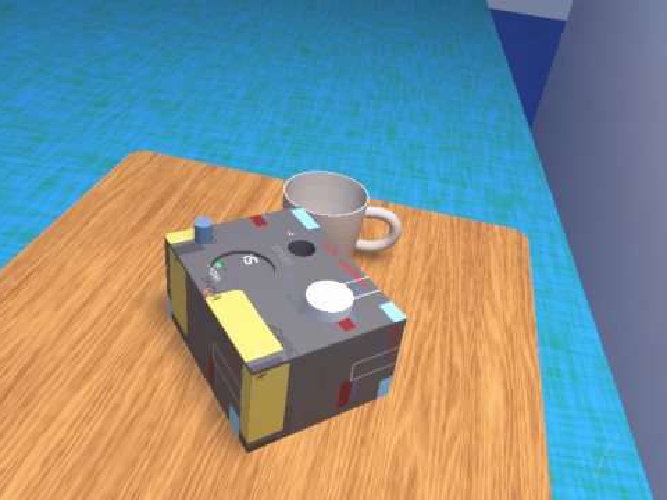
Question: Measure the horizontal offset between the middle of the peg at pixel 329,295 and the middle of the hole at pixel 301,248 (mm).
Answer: About 61 millimetres.

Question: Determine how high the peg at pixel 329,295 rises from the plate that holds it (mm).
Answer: About 9 millimetres.

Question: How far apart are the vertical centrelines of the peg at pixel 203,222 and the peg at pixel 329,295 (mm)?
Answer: About 102 millimetres.

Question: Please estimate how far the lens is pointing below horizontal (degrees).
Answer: About 35 degrees.

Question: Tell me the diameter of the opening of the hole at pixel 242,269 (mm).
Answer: About 42 millimetres.

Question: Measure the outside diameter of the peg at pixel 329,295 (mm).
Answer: About 29 millimetres.

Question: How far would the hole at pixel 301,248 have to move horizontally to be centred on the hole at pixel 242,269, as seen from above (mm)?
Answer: About 47 millimetres.

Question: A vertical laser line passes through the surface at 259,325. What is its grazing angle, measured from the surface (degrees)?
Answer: About 90 degrees.

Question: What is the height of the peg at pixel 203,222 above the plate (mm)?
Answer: About 14 millimetres.

